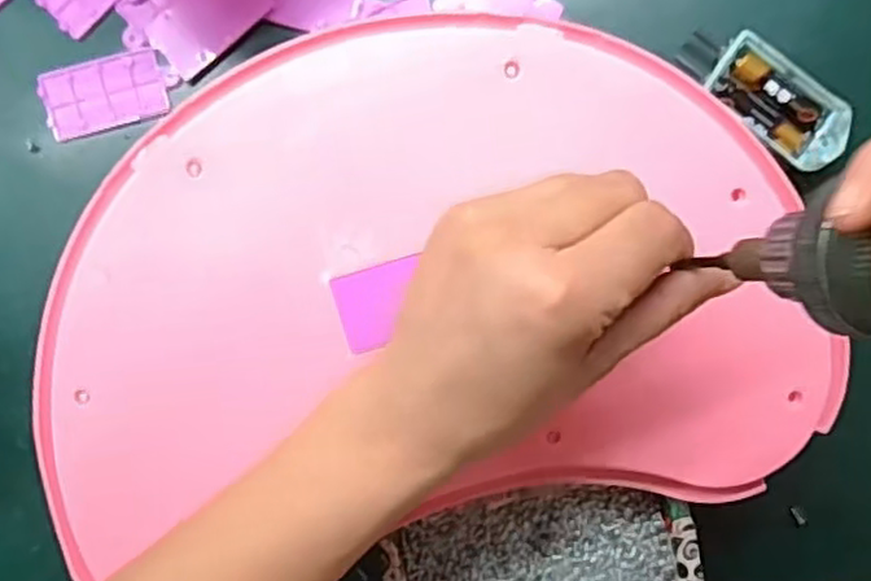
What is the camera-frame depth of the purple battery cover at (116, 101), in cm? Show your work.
Opposite edges: (44, 113), (176, 77)
Real span parallel to the image plane ≈ 6.9 cm
Span in the image = √((176 - 44)² + (113 - 77)²) = 137 px
Focal length ≈ 790 px
Depth = focal length × real span / span in the image = 790 × 6.9 / 137 = 39.8 cm
